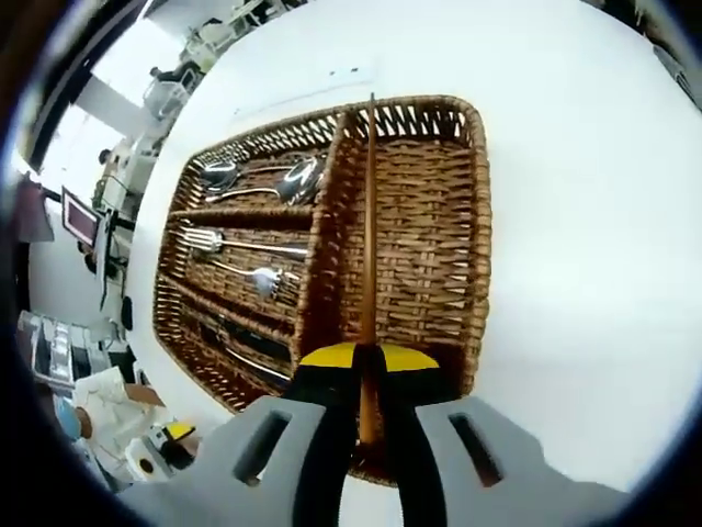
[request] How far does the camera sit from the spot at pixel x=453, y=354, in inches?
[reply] 5.0 inches
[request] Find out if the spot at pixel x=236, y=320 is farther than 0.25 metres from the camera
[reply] No
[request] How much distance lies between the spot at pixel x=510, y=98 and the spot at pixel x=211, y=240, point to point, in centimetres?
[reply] 35.5 centimetres
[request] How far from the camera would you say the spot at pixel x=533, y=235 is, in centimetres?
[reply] 13.4 centimetres
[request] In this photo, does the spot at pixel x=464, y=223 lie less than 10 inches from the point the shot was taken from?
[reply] Yes
